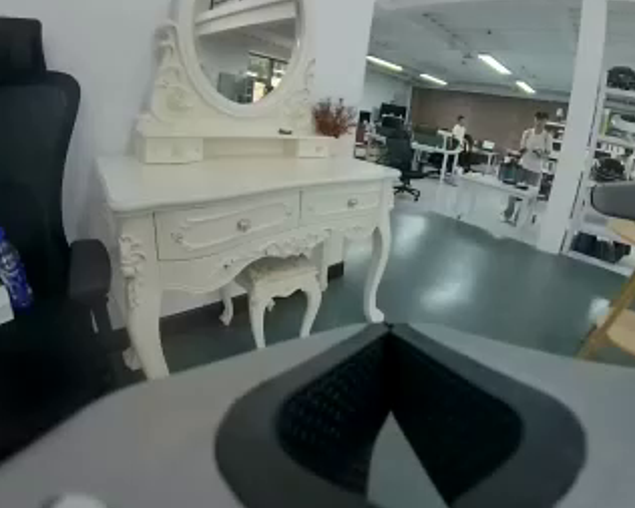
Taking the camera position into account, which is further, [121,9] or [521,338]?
[521,338]

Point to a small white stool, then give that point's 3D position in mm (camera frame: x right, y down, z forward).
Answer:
(278, 288), at (-133, 117, 1075)

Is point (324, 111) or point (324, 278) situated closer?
point (324, 111)

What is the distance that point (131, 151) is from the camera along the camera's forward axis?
35.64 inches

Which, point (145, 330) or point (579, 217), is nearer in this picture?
point (145, 330)

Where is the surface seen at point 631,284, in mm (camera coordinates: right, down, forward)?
(1136, 196, 791)

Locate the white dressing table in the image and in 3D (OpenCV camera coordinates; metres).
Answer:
(248, 227), at (-0.175, -0.062, 0.776)

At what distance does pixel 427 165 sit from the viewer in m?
4.76

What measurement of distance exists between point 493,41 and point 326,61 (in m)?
3.69

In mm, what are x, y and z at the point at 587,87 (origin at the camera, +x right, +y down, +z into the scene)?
(2126, -1226, 1550)

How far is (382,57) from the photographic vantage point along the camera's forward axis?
13.064 feet

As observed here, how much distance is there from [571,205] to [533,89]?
10.019ft

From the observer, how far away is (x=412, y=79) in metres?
4.31

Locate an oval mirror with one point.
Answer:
(244, 31)

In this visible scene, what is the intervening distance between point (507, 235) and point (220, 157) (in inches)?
111.28

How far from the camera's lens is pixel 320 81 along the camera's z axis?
3.869ft

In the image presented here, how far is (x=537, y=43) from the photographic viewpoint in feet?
8.71

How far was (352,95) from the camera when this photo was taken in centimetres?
133.2

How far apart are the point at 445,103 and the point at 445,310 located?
420.6cm

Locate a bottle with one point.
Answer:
[1, 258]

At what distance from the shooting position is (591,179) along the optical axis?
1.99 m
